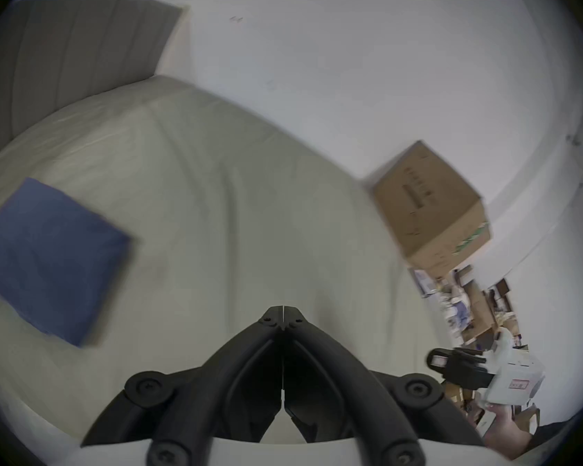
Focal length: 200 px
[request] Which of these two is further from the camera: point (414, 236), point (149, 203)?
1: point (414, 236)
2: point (149, 203)
[reply] 1
[request] Which of these two is further from the camera: point (362, 92), point (377, 336)?
1: point (362, 92)
2: point (377, 336)
[reply] 1
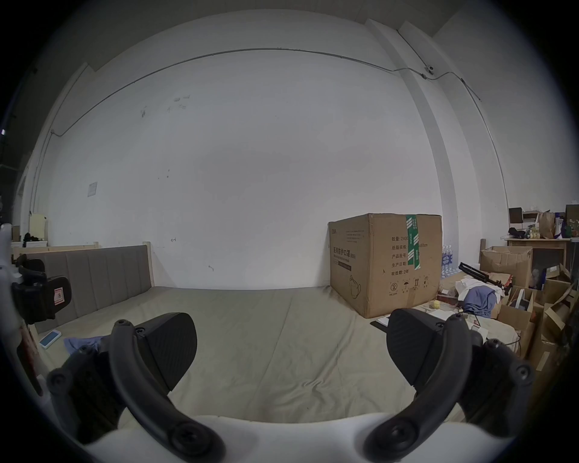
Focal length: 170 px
[request] Which of these two is further from the camera: point (410, 166), point (183, 107)?
1: point (183, 107)
2: point (410, 166)
[reply] 2
[request] Which of these two is further from the camera: point (147, 245), point (340, 120)?
1: point (340, 120)
2: point (147, 245)
[reply] 1
